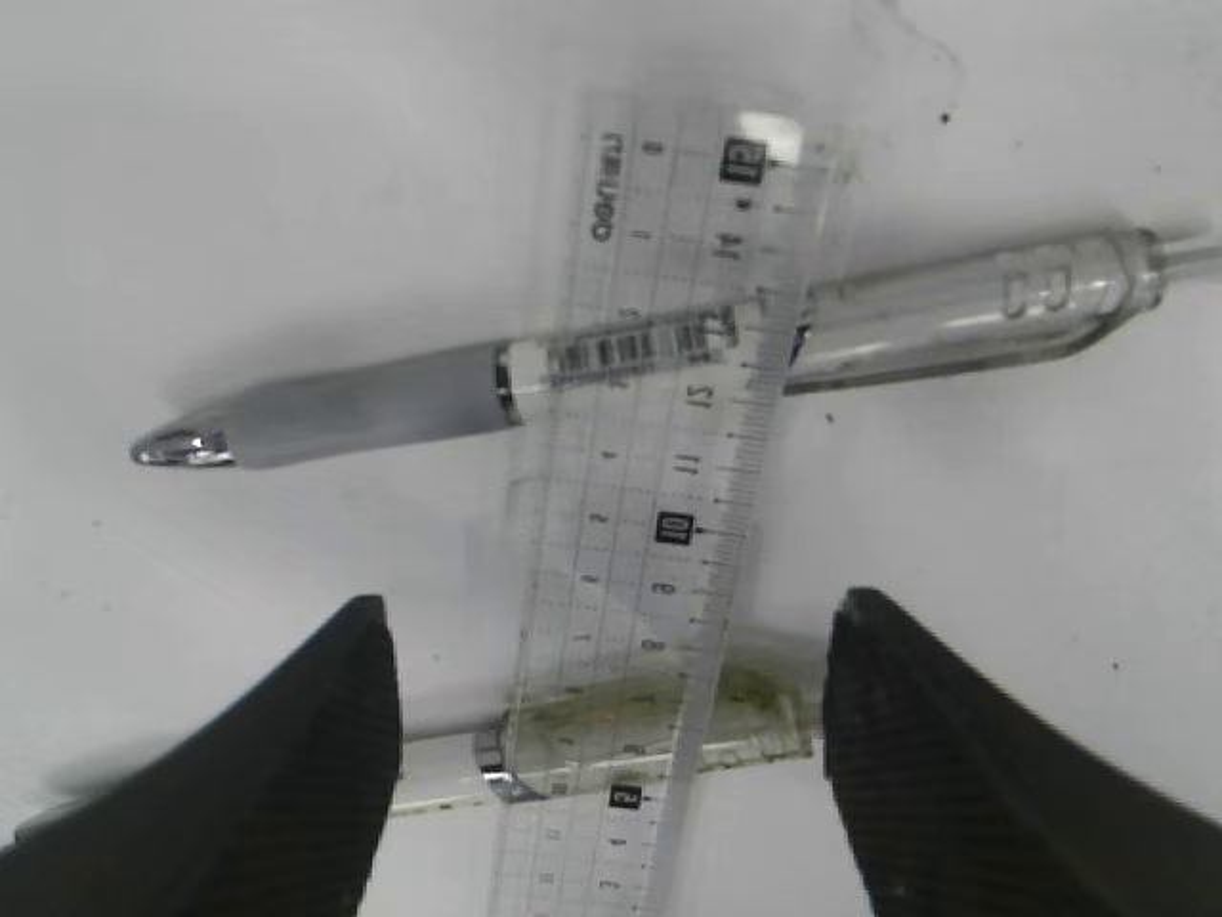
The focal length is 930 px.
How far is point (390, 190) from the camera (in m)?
0.124
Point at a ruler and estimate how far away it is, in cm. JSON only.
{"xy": [701, 199], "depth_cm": 11.7}
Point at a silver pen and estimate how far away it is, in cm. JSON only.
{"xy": [1016, 306], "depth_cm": 11.9}
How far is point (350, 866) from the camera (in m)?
0.101
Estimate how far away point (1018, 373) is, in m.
0.132
